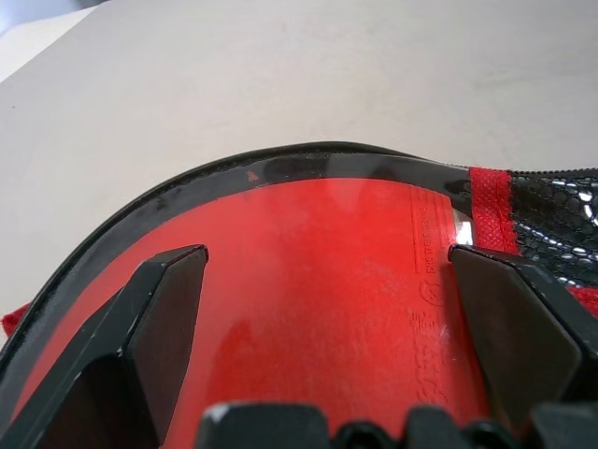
1. which is deeper pixel 235,76 or pixel 23,309
Pixel 235,76
2. distance camera pixel 530,136
A rough figure will do. Spell it out.
Fifteen centimetres
3. I need the actual distance from pixel 346,113 to pixel 565,180, not the on-screen one. A rough figure will do. Spell it out.
Eleven centimetres
